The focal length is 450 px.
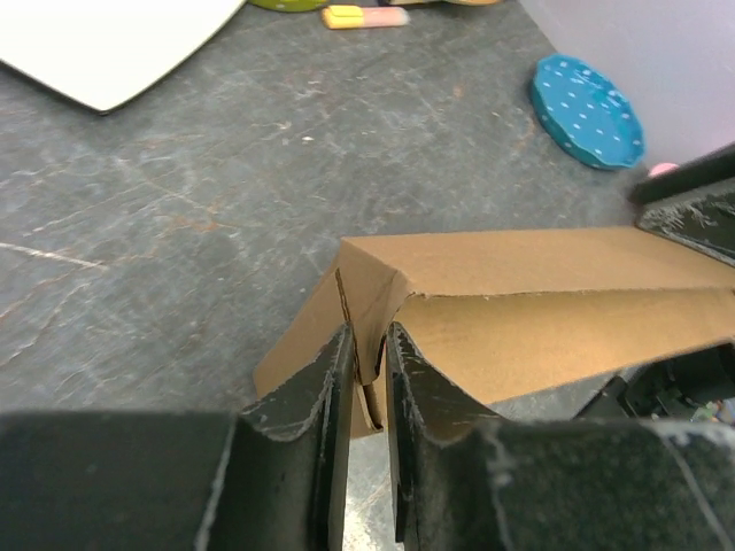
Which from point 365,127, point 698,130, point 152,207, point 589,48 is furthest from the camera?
point 589,48

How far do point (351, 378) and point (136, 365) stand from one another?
0.221 metres

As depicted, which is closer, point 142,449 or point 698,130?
point 142,449

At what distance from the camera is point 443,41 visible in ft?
1.911

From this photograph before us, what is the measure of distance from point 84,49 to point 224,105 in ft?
0.358

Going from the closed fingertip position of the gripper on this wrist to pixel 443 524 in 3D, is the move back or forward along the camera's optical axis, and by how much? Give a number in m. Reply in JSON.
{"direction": "back", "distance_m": 0.099}

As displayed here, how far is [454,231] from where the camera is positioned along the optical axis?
45.1cm

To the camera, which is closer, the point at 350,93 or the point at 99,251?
the point at 99,251

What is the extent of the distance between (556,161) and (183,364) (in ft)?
1.640

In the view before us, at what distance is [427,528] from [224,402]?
0.881 ft

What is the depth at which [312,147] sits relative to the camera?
422 mm

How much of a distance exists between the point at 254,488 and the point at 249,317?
30.3cm

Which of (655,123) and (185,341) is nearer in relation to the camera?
(185,341)

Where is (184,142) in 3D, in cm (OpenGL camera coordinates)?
(-15.7, 11.1, -37.0)

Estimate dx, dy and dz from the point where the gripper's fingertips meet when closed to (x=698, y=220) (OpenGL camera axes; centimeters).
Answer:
(17.3, 4.8, -8.5)

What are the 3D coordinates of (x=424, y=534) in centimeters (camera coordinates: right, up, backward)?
(0.7, -3.7, -6.5)

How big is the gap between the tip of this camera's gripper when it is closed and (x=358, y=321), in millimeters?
9

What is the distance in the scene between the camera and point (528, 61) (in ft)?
2.134

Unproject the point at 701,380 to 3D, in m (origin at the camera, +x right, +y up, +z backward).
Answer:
(0.327, -0.103, -0.444)

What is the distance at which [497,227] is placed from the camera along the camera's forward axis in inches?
18.87

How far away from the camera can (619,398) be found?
0.445 m

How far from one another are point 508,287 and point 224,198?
277mm

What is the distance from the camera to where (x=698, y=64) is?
0.609 m

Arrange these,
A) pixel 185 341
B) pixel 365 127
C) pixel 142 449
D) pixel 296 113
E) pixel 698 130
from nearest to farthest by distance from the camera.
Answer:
pixel 142 449 → pixel 185 341 → pixel 296 113 → pixel 365 127 → pixel 698 130

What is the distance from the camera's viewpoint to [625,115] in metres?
0.662

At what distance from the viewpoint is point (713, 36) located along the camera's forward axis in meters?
0.587

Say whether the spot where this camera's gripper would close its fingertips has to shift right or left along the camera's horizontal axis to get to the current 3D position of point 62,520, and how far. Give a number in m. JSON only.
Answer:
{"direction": "left", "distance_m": 0.019}
